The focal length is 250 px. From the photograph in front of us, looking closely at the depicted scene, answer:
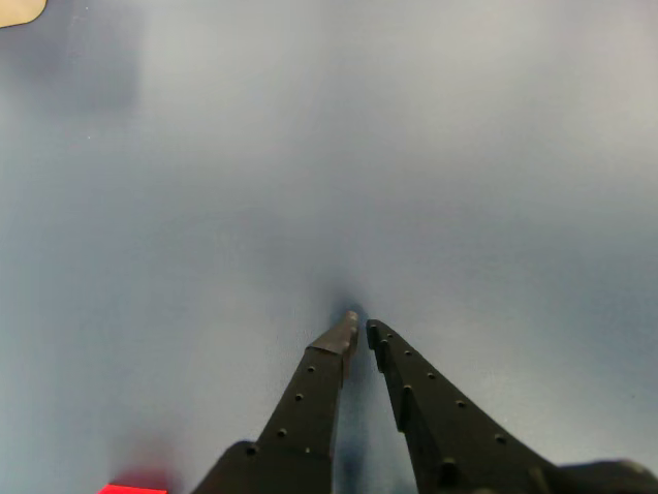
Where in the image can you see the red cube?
[134,493]

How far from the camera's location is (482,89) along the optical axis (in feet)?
0.459

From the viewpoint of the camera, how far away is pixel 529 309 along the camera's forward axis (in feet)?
0.439

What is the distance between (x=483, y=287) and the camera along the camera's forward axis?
0.440ft

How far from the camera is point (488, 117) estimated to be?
13.9 cm

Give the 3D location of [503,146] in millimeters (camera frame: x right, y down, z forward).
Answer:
(93, -54, 138)

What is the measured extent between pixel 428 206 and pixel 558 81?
0.334 ft

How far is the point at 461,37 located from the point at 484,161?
0.071m

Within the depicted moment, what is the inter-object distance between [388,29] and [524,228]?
130 mm

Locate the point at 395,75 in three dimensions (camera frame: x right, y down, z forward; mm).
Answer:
(36, -93, 139)

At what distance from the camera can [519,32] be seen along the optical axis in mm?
142

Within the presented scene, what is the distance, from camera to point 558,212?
0.137 meters

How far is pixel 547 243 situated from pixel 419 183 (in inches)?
2.89

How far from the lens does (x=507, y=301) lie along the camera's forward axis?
0.439 feet

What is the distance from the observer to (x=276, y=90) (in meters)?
0.137
